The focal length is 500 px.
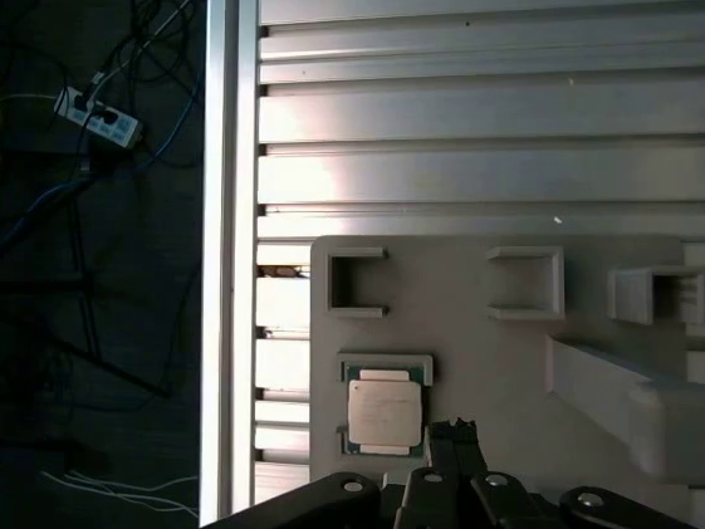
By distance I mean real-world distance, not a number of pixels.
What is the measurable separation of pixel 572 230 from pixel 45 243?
128.4cm

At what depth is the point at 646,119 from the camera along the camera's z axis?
0.965 feet

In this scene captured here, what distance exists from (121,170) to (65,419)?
24.94 inches

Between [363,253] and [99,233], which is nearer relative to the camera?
[363,253]

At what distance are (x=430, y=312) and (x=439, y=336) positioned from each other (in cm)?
1.5

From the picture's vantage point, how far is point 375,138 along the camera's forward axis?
31.4 cm

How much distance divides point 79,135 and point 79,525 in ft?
3.16

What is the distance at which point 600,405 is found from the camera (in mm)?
214

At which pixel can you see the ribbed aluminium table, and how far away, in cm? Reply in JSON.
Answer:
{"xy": [499, 138], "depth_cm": 30.4}

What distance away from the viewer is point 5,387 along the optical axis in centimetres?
122.7

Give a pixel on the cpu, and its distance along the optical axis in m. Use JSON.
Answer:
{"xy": [385, 414], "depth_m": 0.289}

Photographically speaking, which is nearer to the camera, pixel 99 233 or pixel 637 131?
pixel 637 131

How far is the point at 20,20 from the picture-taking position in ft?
4.04

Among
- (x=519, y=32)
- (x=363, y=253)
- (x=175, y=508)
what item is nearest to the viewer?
(x=363, y=253)

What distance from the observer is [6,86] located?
1.23m

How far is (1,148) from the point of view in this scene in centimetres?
119.7

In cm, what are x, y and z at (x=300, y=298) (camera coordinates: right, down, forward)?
(-3.3, 2.2, 31.7)

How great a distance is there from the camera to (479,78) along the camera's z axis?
0.31m

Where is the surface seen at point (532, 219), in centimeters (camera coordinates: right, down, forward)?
(10.7, -2.7, 30.1)
